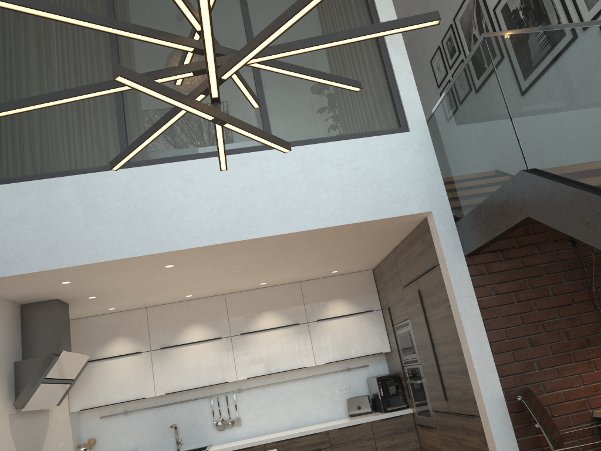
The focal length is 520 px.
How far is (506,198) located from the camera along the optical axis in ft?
10.8

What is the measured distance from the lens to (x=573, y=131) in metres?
2.66

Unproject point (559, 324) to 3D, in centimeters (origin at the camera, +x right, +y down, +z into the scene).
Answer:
(195, 74, 391)

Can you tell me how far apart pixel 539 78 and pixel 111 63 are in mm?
3212

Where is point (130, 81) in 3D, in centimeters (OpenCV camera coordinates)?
(-35, -30, 108)

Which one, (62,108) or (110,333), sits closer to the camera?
(62,108)

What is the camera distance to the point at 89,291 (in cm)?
452

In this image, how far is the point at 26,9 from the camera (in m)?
1.10

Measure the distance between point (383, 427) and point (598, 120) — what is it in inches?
152

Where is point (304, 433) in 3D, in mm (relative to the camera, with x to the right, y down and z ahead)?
(38, 2078, 5198)

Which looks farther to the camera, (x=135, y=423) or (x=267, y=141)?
(x=135, y=423)

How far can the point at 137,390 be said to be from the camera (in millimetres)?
5441

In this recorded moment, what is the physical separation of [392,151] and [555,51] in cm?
165

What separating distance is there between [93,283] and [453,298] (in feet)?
9.49

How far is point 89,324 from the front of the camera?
559 centimetres

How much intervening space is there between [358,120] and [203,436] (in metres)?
3.76

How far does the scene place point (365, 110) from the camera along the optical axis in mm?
4361

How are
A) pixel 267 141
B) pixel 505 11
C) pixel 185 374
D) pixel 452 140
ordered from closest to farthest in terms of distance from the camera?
1. pixel 267 141
2. pixel 452 140
3. pixel 505 11
4. pixel 185 374

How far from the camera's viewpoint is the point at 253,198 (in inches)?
157

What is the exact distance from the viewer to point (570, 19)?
4.17m

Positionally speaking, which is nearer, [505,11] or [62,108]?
[62,108]

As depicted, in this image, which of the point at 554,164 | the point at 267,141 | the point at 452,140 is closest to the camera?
the point at 267,141

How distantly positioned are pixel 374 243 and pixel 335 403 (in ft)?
7.11
